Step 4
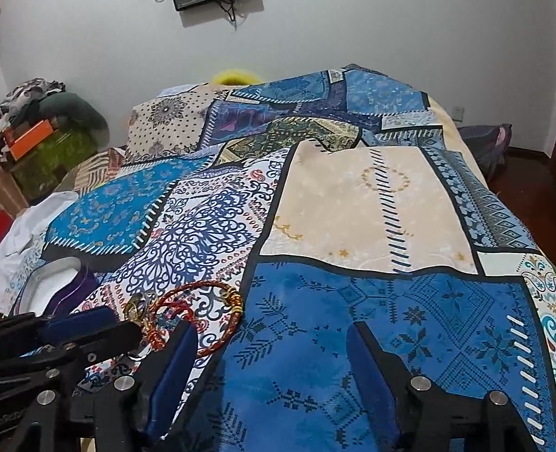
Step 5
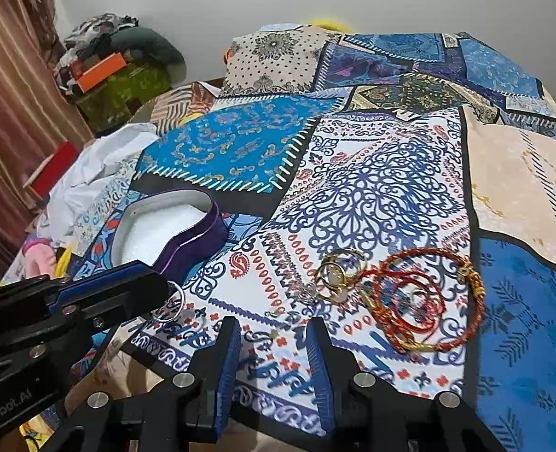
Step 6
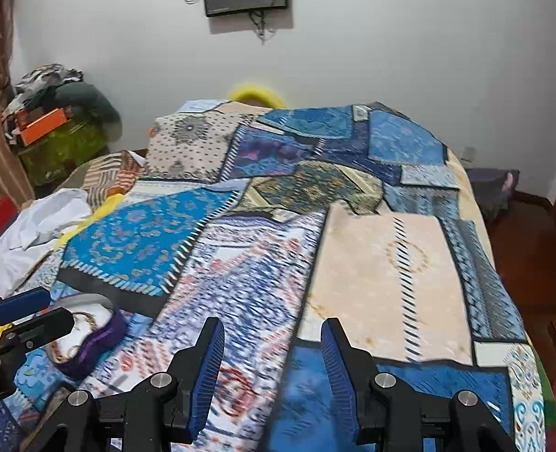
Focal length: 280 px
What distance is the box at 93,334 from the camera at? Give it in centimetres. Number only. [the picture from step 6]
22.5

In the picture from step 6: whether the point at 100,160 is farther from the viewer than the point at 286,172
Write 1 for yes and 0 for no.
1

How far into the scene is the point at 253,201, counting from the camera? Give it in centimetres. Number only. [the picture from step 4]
24.9

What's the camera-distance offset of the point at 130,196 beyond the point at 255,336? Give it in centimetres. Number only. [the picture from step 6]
40.0

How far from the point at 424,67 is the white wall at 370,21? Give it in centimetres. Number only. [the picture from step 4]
37.1

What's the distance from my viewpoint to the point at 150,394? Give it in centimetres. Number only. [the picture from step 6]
6.4

